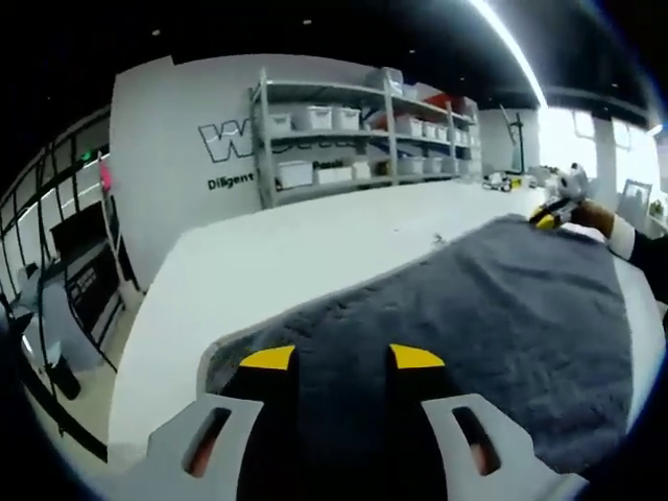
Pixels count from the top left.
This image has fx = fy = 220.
### Camera-to-spot at x=241, y=151 range? Round it.
2.1 m

### How far would I have to move to get from the spot at x=467, y=129 to the spot at x=360, y=165 in a straight line? Round it.
3.3 m

### How far away does the spot at x=402, y=209 sit from the point where this was shot? Round it.
0.6 m

### Which is closer to the camera if you compare the spot at x=467, y=129 and the spot at x=454, y=87?
the spot at x=454, y=87

### The spot at x=241, y=151 and the spot at x=402, y=209: distance? Round it.
2.2 m

### is the camera less than 5.7 m away from the spot at x=378, y=109
yes

